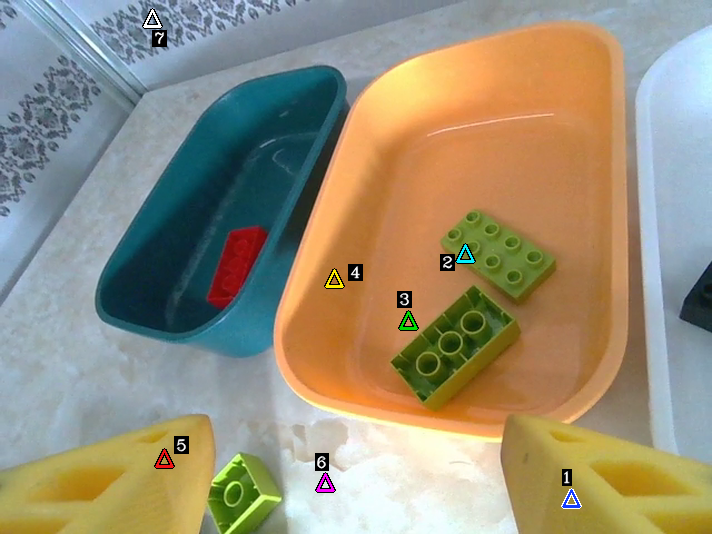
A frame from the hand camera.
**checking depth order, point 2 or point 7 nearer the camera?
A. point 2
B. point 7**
A

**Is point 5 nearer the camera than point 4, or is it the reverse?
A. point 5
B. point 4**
A

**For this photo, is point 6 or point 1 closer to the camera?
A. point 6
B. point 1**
B

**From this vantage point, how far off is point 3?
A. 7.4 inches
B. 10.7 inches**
B

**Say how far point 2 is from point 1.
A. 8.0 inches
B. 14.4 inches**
A

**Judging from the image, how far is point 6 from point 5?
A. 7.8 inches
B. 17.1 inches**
A

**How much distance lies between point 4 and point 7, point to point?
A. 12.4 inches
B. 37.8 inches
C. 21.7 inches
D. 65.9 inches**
C

